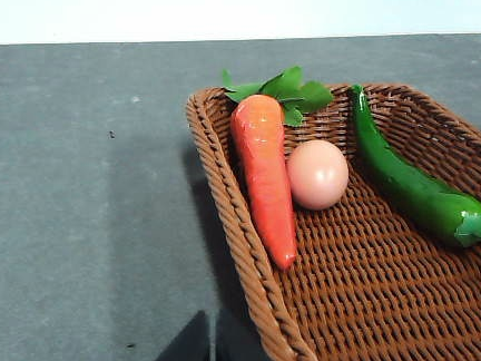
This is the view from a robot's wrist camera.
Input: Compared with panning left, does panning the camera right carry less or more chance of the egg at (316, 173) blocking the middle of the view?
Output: more
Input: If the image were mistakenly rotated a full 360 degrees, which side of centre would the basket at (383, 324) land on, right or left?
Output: right
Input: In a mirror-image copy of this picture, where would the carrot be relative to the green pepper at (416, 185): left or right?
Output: right
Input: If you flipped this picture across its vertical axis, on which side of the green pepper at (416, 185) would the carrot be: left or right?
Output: right
